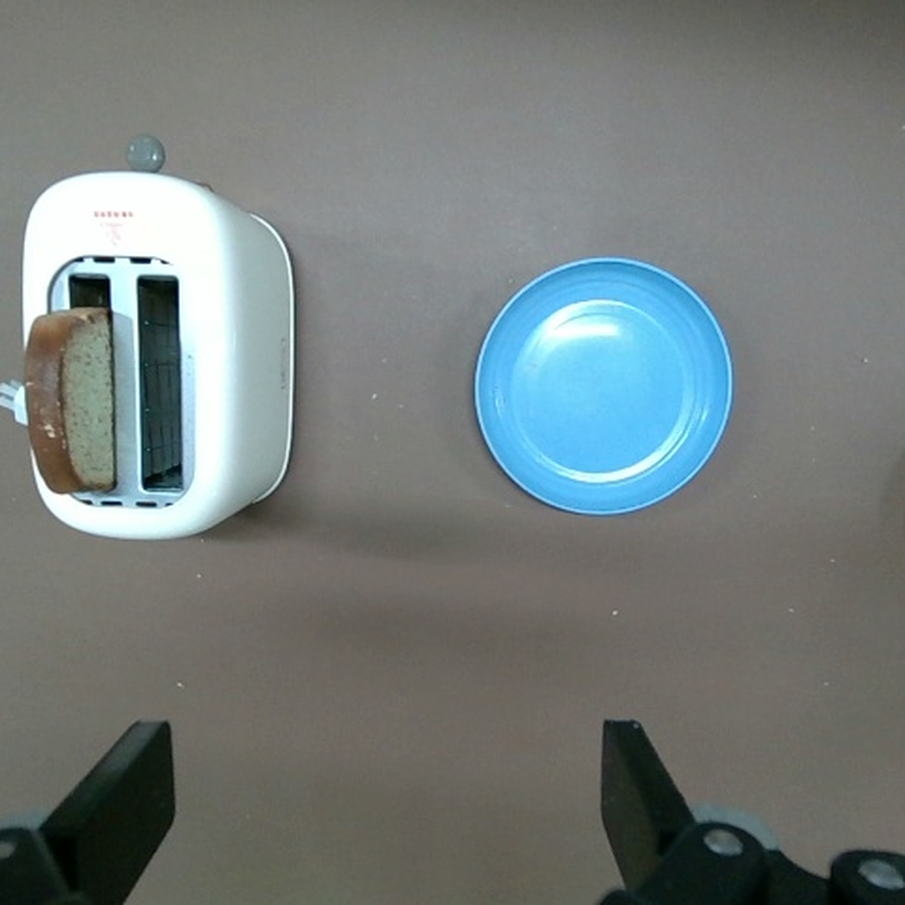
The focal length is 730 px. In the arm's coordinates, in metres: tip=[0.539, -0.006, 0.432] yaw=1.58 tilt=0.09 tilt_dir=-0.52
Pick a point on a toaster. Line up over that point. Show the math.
Toaster: at (189, 272)
Going straight down, the gripper lands at: (447, 448)
Error right in the picture: about -0.144 m
Error up in the picture: about 0.130 m
Picture right, in the arm's axes = (cos(yaw), sin(yaw)) = (cos(1.58), sin(1.58)) = (-0.009, 1.000)
Picture up, in the arm's axes = (-sin(yaw), cos(yaw)) = (-1.000, -0.009)
Move = error right * picture right + error up * picture up = -0.144 * (-0.009, 1.000) + 0.130 * (-1.000, -0.009) = (-0.129, -0.145) m
New position = tip + move = (0.539, -0.006) + (-0.129, -0.145) = (0.410, -0.151) m
Distance to move = sqrt((-0.129)^2 + (-0.145)^2) = 0.194 m
Lined up to begin with (within 0.02 m)? 0.194 >= 0.02, so no
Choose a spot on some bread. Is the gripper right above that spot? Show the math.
Bread: at (66, 366)
Going straight down, the gripper lands at: (447, 448)
Error right in the picture: about -0.193 m
Error up in the picture: about 0.079 m
Picture right, in the arm's axes = (cos(yaw), sin(yaw)) = (cos(1.58), sin(1.58)) = (-0.009, 1.000)
Picture up, in the arm's axes = (-sin(yaw), cos(yaw)) = (-1.000, -0.009)
Move = error right * picture right + error up * picture up = -0.193 * (-0.009, 1.000) + 0.079 * (-1.000, -0.009) = (-0.077, -0.194) m
New position = tip + move = (0.539, -0.006) + (-0.077, -0.194) = (0.462, -0.200) m
Distance to move = sqrt((-0.077)^2 + (-0.194)^2) = 0.209 m
Lined up (within 0.02 m)? 0.209 >= 0.02, so no
